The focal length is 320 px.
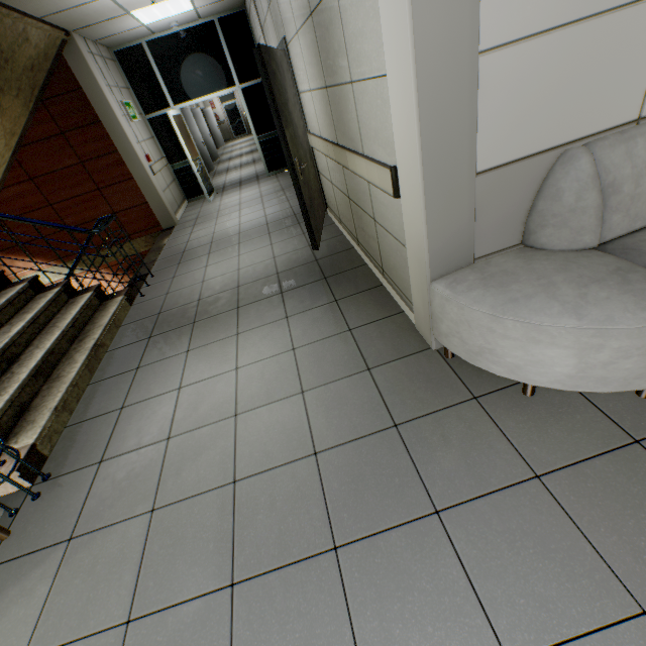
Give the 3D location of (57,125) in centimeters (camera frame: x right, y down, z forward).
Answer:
(-479, -355, 581)

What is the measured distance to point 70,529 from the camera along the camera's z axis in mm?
1924

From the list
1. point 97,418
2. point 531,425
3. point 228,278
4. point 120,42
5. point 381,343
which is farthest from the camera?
point 120,42

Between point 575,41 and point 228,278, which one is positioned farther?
point 228,278

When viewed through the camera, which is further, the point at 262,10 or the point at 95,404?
the point at 262,10

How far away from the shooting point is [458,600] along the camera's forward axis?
125cm

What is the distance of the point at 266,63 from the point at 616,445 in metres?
3.87

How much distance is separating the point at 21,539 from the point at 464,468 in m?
2.62

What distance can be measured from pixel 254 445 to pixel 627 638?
177cm

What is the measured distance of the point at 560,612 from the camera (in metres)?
1.16

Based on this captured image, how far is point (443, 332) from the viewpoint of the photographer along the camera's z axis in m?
2.00

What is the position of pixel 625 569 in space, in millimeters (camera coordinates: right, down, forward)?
(1123, 917, 1200)

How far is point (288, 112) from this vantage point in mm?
3598

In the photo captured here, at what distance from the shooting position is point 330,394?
2.22m

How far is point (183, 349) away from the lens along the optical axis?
314cm

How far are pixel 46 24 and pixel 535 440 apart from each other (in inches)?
297

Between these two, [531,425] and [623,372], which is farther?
[531,425]

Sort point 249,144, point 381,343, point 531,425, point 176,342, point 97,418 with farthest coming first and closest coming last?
point 249,144, point 176,342, point 97,418, point 381,343, point 531,425

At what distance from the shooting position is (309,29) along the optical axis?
2766 millimetres

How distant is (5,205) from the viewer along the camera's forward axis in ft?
20.7

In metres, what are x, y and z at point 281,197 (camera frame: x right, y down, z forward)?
(-0.87, -2.61, 6.71)

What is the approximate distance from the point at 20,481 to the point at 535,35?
3.90 metres

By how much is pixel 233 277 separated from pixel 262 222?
1.91m
